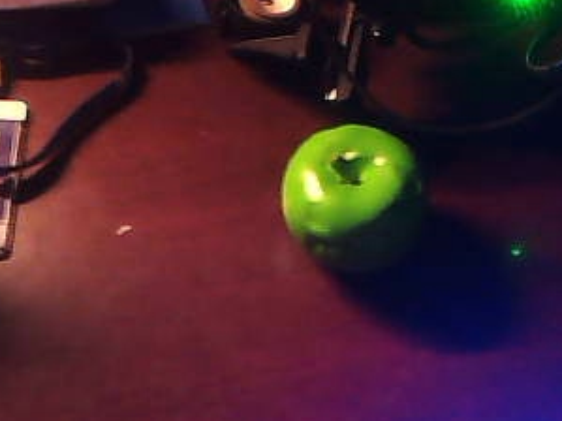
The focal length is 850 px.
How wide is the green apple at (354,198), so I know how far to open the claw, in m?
I'd estimate 0.076 m.
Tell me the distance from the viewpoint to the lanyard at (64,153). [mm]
Estimated at 522 mm.
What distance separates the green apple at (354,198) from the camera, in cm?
44.6 cm from the camera.
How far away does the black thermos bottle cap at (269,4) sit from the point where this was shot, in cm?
Roughly 55.6 cm.
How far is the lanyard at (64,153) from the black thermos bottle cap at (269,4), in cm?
It's about 15.9 cm.
